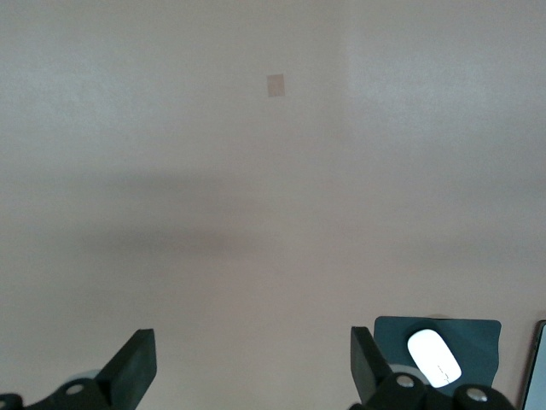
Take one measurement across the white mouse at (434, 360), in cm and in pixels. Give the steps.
Actual span ≈ 10.2 cm
Edges: (417, 332), (449, 383)
Apparent span = √((449 - 417)² + (383 - 332)²) = 60 px
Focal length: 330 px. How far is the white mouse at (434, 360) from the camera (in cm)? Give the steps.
Distance = focal length · actual span / apparent span = 330 · 10.2 / 60 = 56.1 cm
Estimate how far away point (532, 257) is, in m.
0.51
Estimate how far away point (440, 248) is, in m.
0.51
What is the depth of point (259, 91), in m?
0.47
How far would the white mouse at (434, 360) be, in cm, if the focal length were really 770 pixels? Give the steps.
Distance = focal length · actual span / apparent span = 770 · 10.2 / 60 = 130.9 cm
